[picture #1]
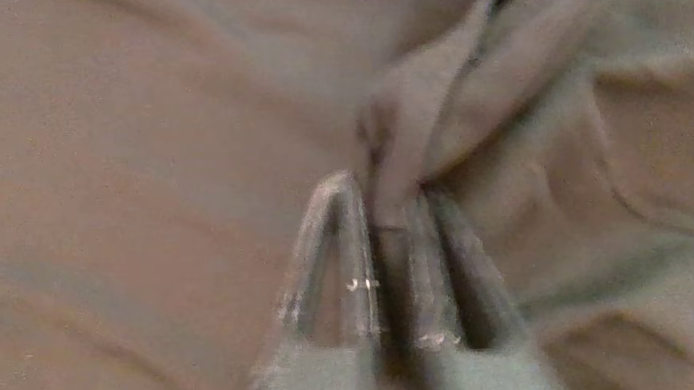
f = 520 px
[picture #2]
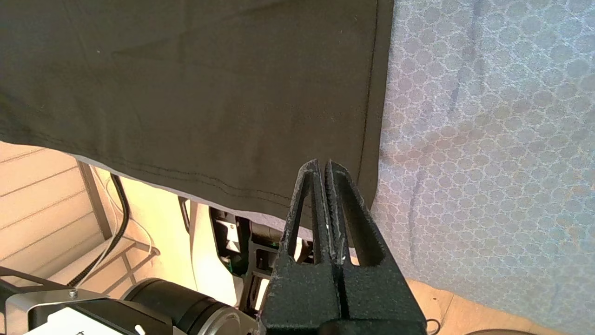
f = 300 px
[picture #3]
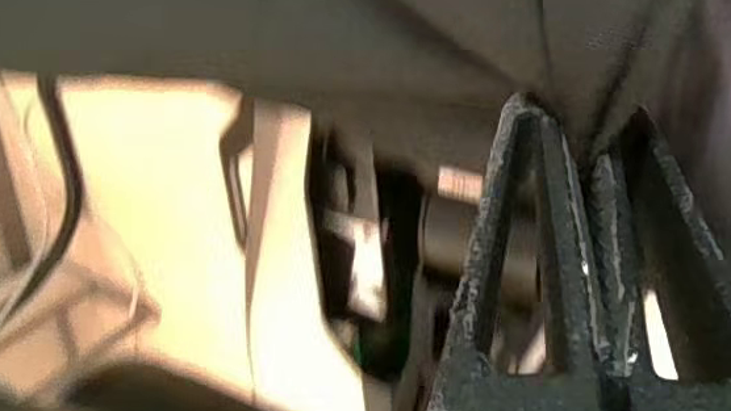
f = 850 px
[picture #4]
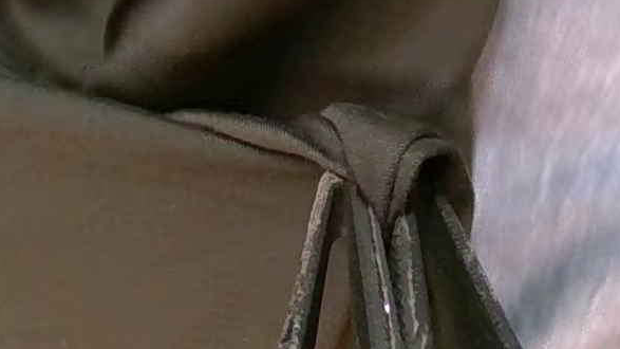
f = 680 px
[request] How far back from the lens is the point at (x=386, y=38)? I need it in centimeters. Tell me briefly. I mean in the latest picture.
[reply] About 15.1 cm.
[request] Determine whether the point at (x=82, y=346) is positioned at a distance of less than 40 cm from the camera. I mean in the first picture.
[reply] yes
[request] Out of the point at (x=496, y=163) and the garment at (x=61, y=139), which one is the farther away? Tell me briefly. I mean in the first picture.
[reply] The garment at (x=61, y=139), by depth.
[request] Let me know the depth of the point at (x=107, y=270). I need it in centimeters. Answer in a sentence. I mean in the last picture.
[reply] The point at (x=107, y=270) sits about 19.4 cm away.
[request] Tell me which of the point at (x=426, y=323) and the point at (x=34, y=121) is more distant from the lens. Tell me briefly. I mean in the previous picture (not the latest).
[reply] Looks like the point at (x=34, y=121).
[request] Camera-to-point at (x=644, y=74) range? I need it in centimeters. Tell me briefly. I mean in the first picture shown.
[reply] Somewhere near 14.3 cm.
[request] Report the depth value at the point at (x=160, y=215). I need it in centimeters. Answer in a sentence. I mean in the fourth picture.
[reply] The depth is 18.0 cm.
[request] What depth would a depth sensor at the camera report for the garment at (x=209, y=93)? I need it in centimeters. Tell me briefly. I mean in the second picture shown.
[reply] 20.3 cm or so.
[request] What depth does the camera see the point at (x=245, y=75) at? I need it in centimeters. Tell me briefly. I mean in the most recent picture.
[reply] Roughly 16.5 cm.
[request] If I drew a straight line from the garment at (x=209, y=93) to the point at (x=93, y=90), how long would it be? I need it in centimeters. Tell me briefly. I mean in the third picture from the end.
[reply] About 11.6 cm.
